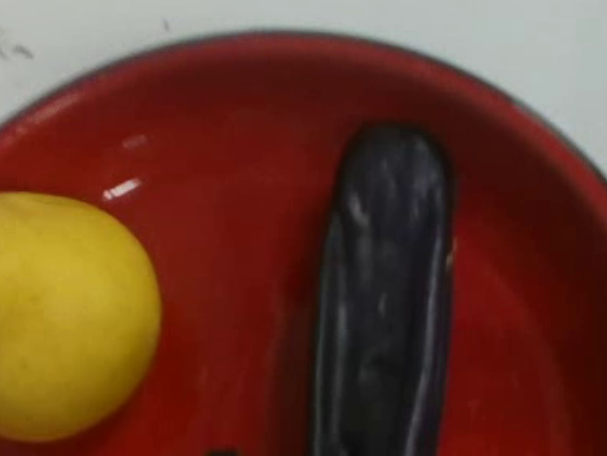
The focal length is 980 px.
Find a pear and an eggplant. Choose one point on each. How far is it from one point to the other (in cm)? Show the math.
Pear: at (18, 296), depth ≈ 24.4 cm
Eggplant: at (385, 278), depth ≈ 26.4 cm
Gap in the image plane ≈ 9.3 cm
Depth gap = 26.4 - 24.4 = 2.0 cm
Total distance = sqrt(gap in the image plane^2 + depth gap^2) = sqrt(9.3^2 + 2.0^2) = 9.5 cm
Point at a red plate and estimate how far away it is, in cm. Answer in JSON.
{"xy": [210, 141], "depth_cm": 31.9}
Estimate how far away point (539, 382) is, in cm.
28.6
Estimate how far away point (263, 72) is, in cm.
30.7
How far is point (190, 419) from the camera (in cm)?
29.9
